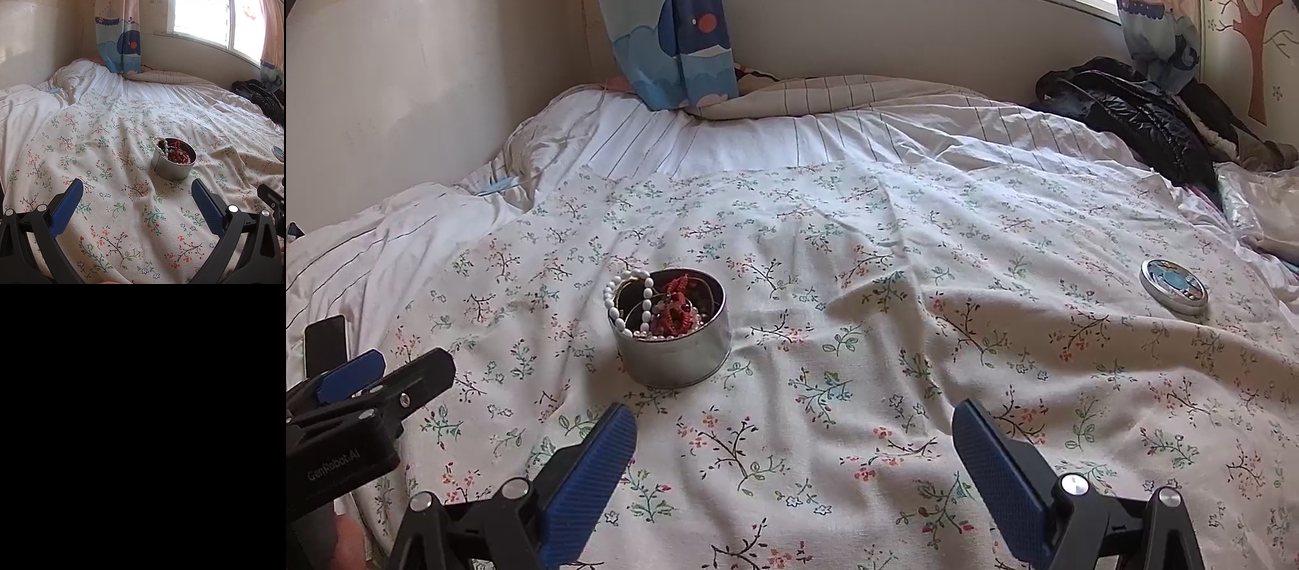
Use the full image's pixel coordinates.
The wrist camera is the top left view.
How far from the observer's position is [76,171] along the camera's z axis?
24.3 cm

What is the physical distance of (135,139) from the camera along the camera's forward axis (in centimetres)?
36.8

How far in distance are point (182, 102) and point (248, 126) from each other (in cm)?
39.1

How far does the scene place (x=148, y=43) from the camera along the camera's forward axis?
919 mm

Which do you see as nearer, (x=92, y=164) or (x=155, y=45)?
(x=92, y=164)

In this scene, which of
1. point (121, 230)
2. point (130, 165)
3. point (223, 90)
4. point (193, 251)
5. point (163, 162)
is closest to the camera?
point (193, 251)

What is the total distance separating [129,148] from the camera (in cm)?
33.6

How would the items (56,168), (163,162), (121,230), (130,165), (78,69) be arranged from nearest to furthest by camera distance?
1. (121,230)
2. (56,168)
3. (163,162)
4. (130,165)
5. (78,69)

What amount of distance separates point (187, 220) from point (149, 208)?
2.89 inches

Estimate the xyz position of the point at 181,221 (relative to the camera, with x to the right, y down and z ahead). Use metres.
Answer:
(0.068, 0.134, 0.193)

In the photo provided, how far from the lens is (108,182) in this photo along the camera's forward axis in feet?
0.860

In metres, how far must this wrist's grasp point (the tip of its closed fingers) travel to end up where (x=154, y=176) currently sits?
0.168

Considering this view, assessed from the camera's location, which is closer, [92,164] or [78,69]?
[92,164]

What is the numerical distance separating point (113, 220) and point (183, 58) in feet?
4.005

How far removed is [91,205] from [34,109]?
31.3 cm

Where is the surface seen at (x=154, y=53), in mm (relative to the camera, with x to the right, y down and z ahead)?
(110, -746, 967)

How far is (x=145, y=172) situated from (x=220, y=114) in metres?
0.549

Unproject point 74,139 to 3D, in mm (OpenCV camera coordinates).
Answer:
(-185, -8, 341)

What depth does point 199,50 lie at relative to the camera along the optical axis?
2.975ft

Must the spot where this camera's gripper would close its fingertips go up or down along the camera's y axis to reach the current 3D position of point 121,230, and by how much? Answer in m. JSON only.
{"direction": "down", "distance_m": 0.103}

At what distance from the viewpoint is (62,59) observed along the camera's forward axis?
72.0 centimetres

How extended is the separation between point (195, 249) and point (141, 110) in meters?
0.500

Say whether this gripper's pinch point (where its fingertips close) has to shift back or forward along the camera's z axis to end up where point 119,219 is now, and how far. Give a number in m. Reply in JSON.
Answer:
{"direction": "forward", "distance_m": 0.064}

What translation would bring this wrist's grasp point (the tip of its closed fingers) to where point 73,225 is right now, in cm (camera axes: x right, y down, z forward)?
(-8.4, 7.7, 0.8)

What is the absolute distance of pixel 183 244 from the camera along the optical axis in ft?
0.476

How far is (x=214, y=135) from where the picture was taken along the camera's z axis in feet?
1.322

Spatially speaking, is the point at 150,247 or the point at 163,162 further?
the point at 163,162
